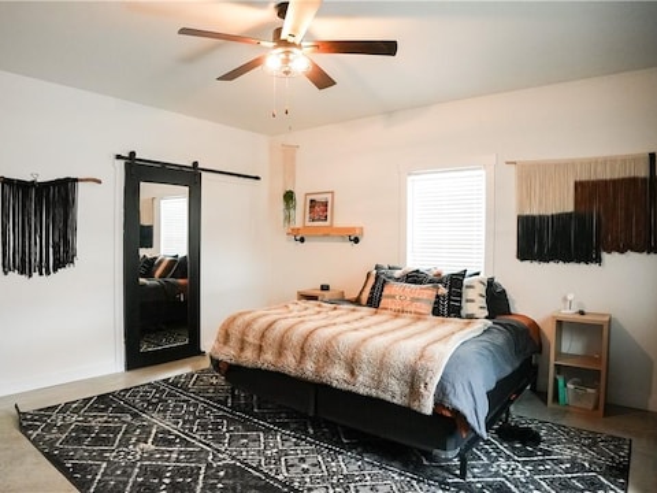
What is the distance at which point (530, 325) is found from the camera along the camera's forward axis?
3.95 m

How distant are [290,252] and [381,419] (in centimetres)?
337

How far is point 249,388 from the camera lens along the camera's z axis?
3.33 metres

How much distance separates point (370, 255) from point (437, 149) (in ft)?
4.38

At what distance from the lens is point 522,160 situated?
4.28 m

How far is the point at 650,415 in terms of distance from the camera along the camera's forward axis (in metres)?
3.66

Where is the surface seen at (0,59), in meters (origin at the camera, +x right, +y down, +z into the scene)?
(-2.53, -1.44, 3.34)

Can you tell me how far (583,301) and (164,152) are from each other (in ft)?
13.9

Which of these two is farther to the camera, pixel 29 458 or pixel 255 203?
pixel 255 203

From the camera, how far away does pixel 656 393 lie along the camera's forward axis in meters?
3.75

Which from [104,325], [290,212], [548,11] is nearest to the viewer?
[548,11]

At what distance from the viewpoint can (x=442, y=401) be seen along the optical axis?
241cm

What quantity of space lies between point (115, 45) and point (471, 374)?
3204 mm

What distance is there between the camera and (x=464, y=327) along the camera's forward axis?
327 cm

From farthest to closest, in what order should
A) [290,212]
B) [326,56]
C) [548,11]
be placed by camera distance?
1. [290,212]
2. [326,56]
3. [548,11]

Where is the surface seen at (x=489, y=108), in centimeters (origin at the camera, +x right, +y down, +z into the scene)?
(151, -130, 444)

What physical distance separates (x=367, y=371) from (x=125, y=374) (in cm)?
279

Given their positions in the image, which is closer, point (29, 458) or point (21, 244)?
point (29, 458)

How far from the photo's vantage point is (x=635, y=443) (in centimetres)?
312

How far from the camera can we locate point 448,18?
287 cm

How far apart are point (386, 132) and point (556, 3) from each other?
2442 mm

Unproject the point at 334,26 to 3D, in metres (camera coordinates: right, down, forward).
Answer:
(0.03, -1.42, 2.95)

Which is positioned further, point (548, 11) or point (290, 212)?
point (290, 212)
